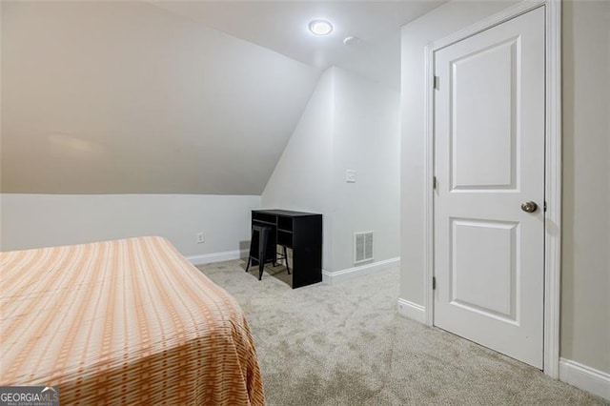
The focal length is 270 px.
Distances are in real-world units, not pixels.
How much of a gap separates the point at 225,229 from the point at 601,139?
12.3 feet

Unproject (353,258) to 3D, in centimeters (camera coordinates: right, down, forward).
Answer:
(55, 64, 306)

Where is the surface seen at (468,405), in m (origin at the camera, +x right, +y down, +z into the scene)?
(0.75, 0.93, 1.22)

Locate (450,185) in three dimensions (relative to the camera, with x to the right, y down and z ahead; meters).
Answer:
(1.02, -0.12, 1.87)

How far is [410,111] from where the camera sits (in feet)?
6.92

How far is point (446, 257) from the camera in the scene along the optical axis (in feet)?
6.19

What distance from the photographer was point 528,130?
152cm

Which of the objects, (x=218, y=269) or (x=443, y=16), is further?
(x=218, y=269)

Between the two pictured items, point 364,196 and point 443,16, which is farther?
point 364,196

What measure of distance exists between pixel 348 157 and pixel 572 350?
2229 millimetres

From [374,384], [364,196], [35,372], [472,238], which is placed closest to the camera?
[35,372]

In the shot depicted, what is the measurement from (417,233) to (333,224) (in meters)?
0.99

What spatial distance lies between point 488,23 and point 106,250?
273cm

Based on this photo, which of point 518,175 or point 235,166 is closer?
point 518,175

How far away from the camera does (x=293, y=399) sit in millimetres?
1244

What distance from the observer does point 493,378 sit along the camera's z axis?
1397 mm

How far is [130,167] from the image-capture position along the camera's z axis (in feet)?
9.85

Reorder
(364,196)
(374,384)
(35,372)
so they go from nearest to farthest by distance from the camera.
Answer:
(35,372), (374,384), (364,196)

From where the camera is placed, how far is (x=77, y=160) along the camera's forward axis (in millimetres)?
2730

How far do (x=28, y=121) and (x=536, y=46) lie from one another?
3773mm

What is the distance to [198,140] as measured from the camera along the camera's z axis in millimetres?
3066

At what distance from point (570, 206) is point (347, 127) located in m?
2.01

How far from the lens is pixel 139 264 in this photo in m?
1.24
